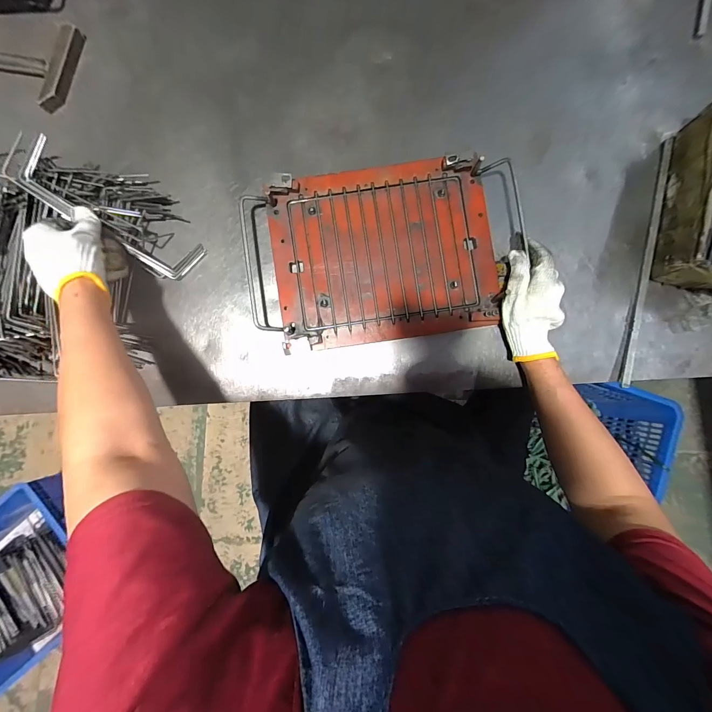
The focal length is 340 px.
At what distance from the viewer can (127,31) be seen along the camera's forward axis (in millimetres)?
499

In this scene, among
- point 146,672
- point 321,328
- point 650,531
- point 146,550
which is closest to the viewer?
point 146,672

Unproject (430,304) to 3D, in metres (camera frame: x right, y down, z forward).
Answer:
(0.103, -0.071, 0.461)

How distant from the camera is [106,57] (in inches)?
19.58

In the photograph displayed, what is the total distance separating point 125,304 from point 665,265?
0.735 metres

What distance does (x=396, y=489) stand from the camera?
294 mm

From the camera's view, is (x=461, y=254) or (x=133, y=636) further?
(x=461, y=254)

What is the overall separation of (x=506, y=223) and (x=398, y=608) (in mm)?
478

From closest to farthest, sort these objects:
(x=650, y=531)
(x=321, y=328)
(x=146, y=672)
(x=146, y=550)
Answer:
(x=146, y=672), (x=146, y=550), (x=650, y=531), (x=321, y=328)

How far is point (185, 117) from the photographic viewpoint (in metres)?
0.489

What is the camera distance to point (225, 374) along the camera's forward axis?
475 mm

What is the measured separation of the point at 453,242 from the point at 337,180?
0.599 ft

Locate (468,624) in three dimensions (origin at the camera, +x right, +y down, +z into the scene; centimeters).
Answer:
(6.5, 15.4, 19.2)

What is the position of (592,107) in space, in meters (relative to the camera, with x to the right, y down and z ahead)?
(0.336, -0.353, 0.476)

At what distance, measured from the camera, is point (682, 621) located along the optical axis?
0.208 meters

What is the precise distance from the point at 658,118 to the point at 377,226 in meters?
0.429

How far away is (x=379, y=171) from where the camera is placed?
0.468 m

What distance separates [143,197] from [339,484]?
18.09 inches

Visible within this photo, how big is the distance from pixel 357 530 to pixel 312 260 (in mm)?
346

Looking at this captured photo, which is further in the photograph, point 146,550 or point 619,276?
point 619,276

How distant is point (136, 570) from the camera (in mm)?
200

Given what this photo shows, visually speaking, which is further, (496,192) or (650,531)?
(496,192)

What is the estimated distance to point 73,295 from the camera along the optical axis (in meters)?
0.339
